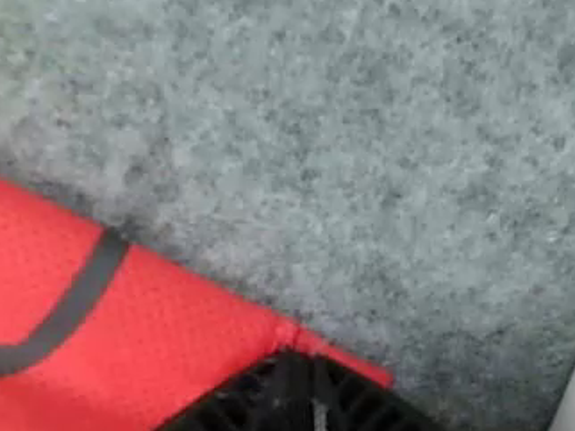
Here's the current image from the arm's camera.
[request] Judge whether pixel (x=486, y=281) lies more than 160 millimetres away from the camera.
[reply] no
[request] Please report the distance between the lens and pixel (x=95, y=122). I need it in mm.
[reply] 114 millimetres
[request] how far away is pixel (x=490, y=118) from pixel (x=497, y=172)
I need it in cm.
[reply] 0.8 centimetres
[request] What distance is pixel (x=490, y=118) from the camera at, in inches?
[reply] 4.3 inches
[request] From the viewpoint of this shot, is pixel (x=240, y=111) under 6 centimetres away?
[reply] no
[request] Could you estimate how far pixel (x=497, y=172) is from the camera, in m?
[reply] 0.112 metres
